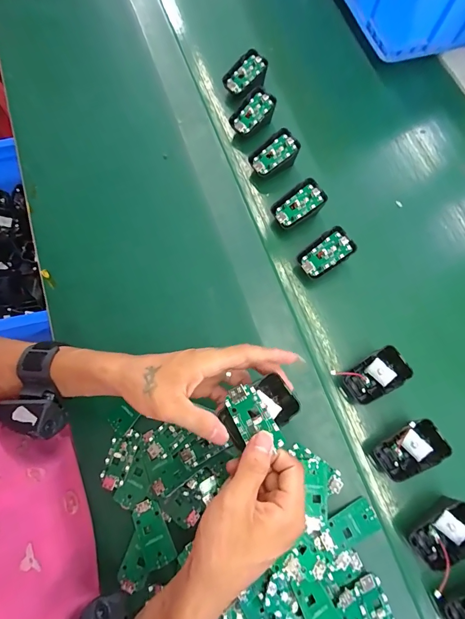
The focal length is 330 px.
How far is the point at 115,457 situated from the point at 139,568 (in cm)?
11.2

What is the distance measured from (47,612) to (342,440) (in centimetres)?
30.1

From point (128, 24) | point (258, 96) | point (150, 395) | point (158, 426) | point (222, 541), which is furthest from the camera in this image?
point (128, 24)

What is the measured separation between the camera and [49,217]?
50.3 cm

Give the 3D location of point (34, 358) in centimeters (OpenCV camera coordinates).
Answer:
(-19.2, 4.7, 32.4)

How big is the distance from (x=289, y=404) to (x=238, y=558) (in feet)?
0.405

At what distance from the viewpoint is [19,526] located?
26.4 centimetres

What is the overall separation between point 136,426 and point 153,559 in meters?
0.132

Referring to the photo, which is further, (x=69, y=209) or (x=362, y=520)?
(x=69, y=209)

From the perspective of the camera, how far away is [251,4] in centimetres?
91.8

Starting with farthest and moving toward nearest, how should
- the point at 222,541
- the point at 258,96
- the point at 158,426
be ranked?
the point at 258,96 > the point at 158,426 > the point at 222,541

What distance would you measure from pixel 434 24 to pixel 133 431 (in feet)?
2.355

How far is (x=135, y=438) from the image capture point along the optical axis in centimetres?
38.2

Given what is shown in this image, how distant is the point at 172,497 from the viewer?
14.19 inches

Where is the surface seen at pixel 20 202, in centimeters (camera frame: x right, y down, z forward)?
(-47.6, -24.0, 74.9)

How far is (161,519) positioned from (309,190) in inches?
17.00

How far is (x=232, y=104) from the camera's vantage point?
1.733ft

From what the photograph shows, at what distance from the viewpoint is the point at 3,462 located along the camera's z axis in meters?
0.282

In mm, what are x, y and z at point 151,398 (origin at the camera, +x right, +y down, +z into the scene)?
(-69, 75, 282)

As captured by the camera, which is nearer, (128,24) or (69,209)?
(69,209)

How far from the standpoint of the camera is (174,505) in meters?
0.360

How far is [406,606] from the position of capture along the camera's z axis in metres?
0.331
